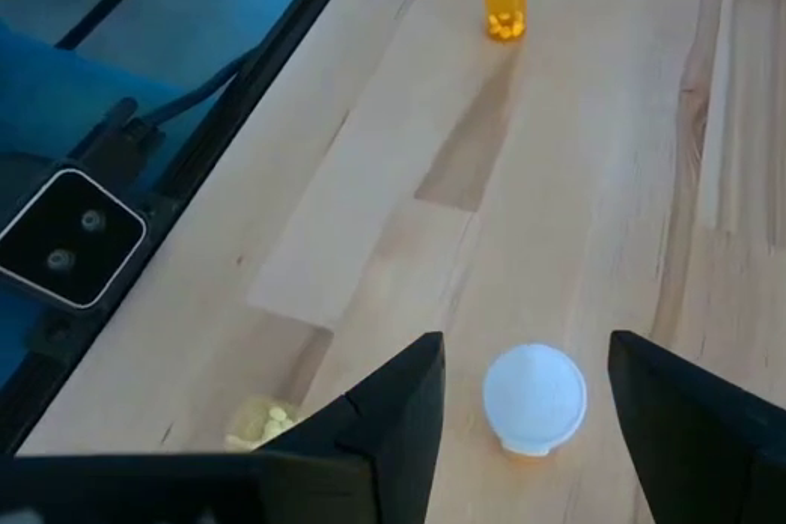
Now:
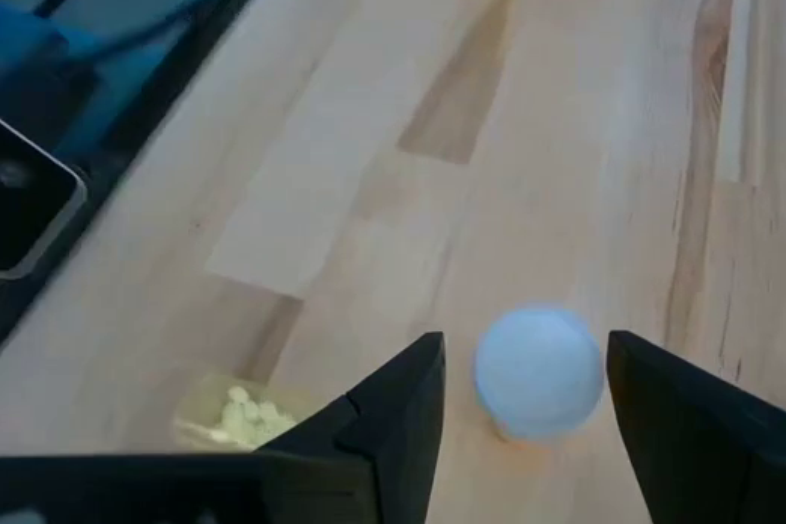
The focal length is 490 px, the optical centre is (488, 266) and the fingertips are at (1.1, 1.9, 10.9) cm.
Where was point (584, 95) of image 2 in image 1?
[580, 150]
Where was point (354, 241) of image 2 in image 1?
[377, 278]
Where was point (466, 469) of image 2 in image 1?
[470, 481]
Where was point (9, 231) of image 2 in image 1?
[88, 269]
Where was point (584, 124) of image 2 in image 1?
[580, 175]
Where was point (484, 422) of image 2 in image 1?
[487, 440]
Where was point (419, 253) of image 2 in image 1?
[434, 289]
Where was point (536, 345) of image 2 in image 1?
[534, 373]
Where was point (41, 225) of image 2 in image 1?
[115, 264]
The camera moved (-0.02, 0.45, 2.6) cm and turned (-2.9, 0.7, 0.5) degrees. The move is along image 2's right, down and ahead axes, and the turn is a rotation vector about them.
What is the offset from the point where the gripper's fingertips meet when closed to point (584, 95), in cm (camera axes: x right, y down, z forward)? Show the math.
Match in image 1: (580, 150)
Lens distortion: small
Without the rotation = (580, 150) rotated by (2.9, -0.7, -0.5) degrees = (574, 123)
Shift in y = 123 − 95 = 28 px
Pixels from centre = 123 − 266 = -143 px
Depth = (focal length × move down − pixels from centre × move ahead) ÷ shift = (490 × 0.45 − (-143) × 2.6) ÷ 28 = (220.5 − (-371.8)) ÷ 28 = 592.3 ÷ 28 = 21.2 cm
Right of the camera = (x − centre x) × depth ÷ focal length = (584 − 488) × 21.2 ÷ 490 = 4.2 cm
Down from the camera = (y − centre y) × depth ÷ focal length = (95 − 266) × 21.2 ÷ 490 = -7.4 cm
From the fingertips = (right, down, depth) − fingertips = (4.2, -7.4, 21.2) − (1.1, 1.9, 10.9) = (3.1, -9.3, 10.3) cm
Between the fingers? no
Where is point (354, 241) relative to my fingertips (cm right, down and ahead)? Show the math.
Match in image 1: (377, 278)
Lens distortion: small
Without the rotation = (377, 278) rotated by (2.9, -0.7, -0.5) degrees = (371, 254)
Shift in x = 371 − 354 = 17 px
Pixels from centre = 371 − 488 = -117 px
Depth = (focal length × move right − pixels from centre × move ahead) ÷ shift = (490 × (-0.02) − (-117) × 2.6) ÷ 17 = (-9.8 − (-304.2)) ÷ 17 = 294.4 ÷ 17 = 17.3 cm
Right of the camera = (x − centre x) × depth ÷ focal length = (354 − 488) × 17.3 ÷ 490 = -4.7 cm
Down from the camera = (y − centre y) × depth ÷ focal length = (241 − 266) × 17.3 ÷ 490 = -0.9 cm
From the fingertips = (right, down, depth) − fingertips = (-4.7, -0.9, 17.3) − (1.1, 1.9, 10.9) = (-5.8, -2.8, 6.4) cm
Between the fingers? no
